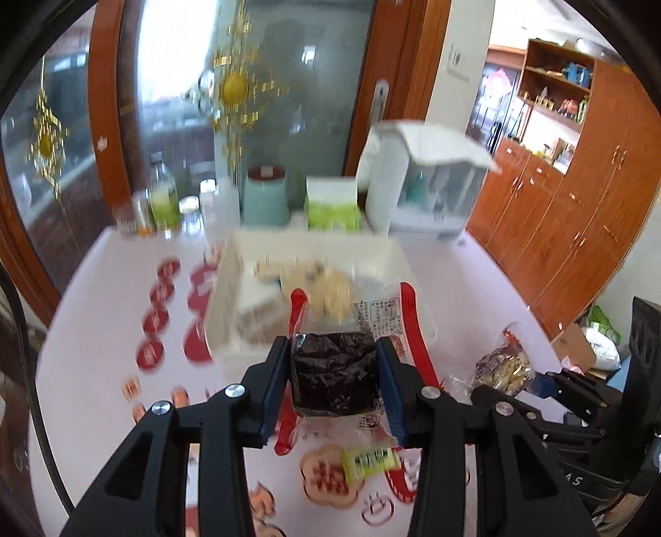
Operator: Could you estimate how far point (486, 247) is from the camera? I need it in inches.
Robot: 76.7 in
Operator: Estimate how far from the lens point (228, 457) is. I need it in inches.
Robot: 2.0 in
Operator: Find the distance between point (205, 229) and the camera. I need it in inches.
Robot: 22.4 in
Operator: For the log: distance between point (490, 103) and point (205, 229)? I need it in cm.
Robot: 311.9 cm
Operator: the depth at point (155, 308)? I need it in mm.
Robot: 388 mm
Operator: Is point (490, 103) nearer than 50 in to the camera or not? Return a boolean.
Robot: False
